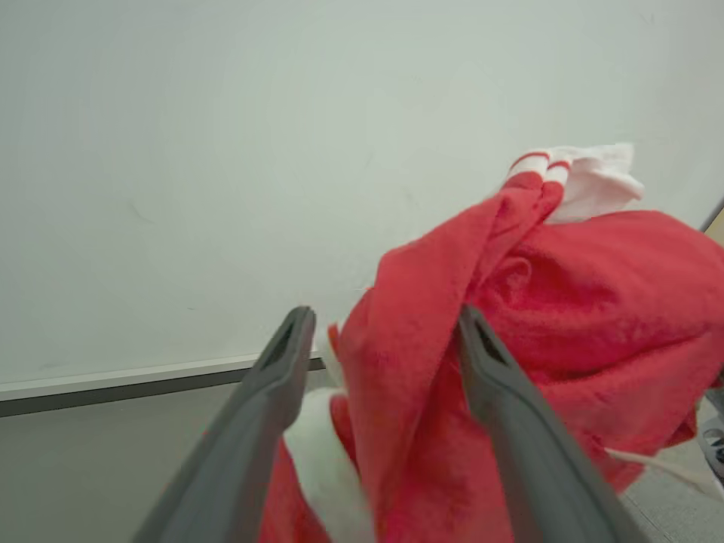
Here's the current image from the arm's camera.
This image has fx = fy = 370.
The spot at pixel (586, 474) appears at a camera distance of 0.06 meters.
Looking through the camera, the spot at pixel (132, 335) is about 0.60 meters away.
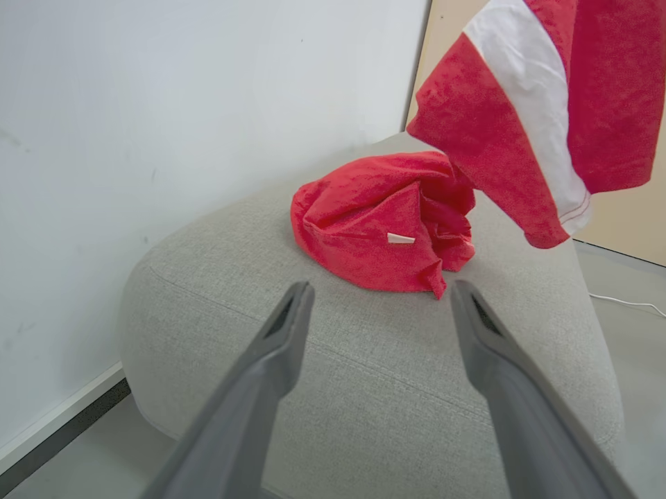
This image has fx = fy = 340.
The spot at pixel (240, 267) appears at a camera distance of 0.37 meters.
Looking through the camera, the spot at pixel (91, 283) is about 0.49 meters away.
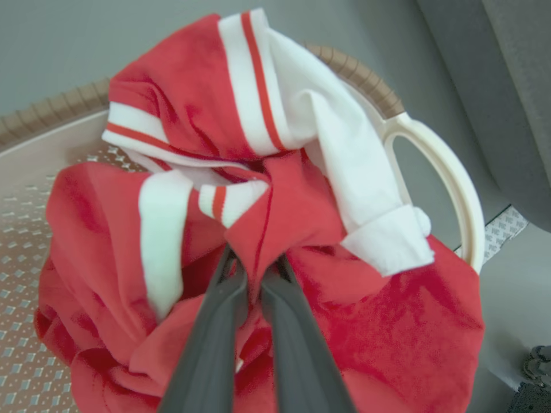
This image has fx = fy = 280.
The spot at pixel (32, 90) appears at a camera distance of 0.24 meters.
Looking through the camera, the spot at pixel (468, 112) is about 0.31 meters away.
